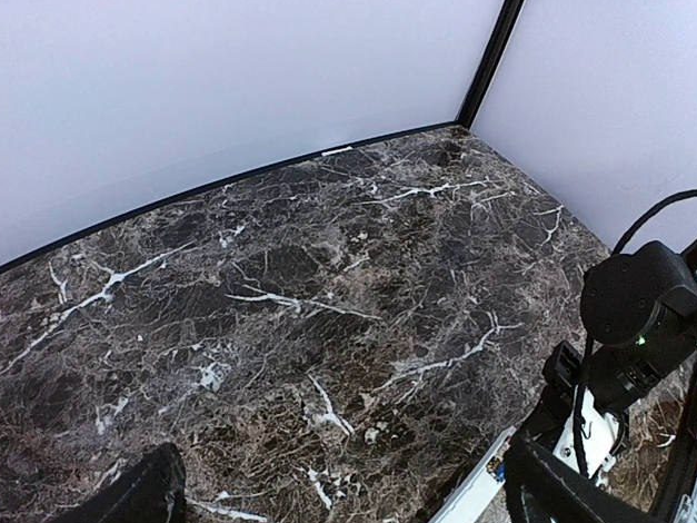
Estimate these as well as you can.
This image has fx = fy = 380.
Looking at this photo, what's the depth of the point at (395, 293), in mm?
446

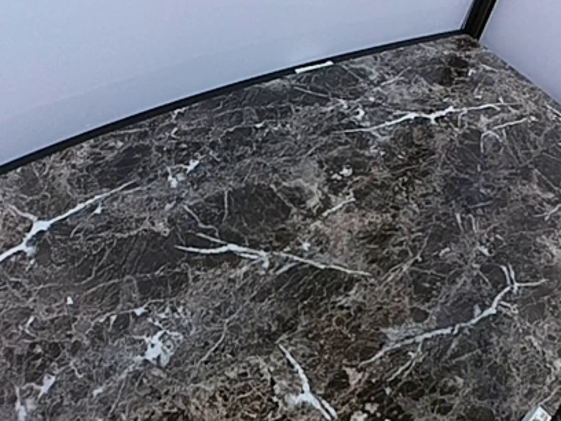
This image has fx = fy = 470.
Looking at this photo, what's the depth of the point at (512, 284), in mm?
421

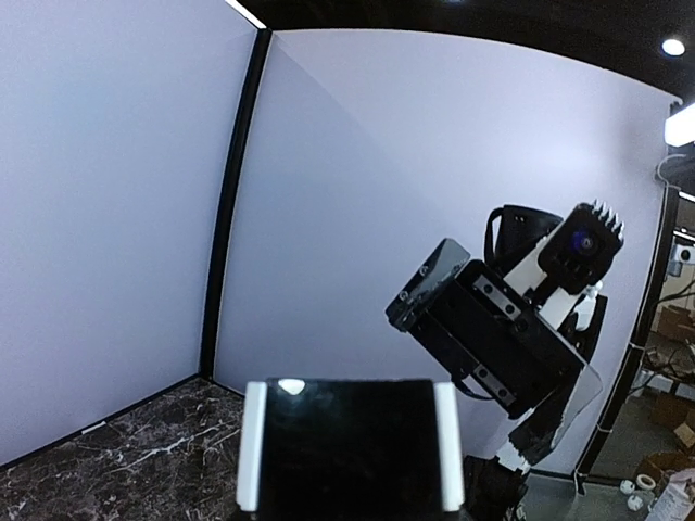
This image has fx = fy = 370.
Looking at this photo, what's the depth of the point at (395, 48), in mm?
745

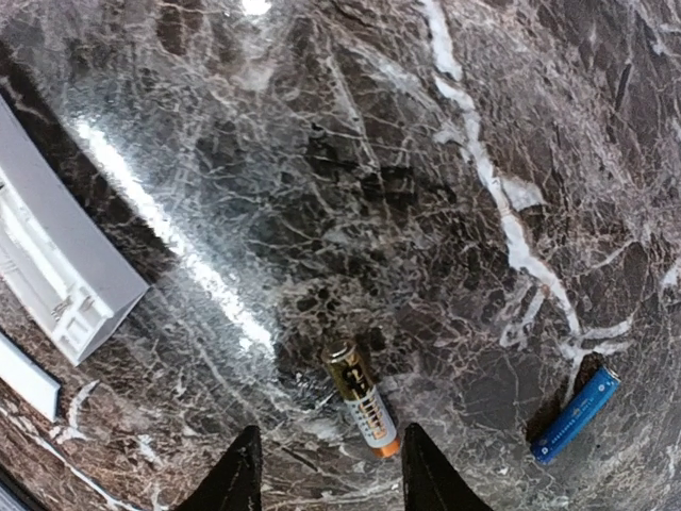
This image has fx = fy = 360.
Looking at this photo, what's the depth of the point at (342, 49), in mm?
79

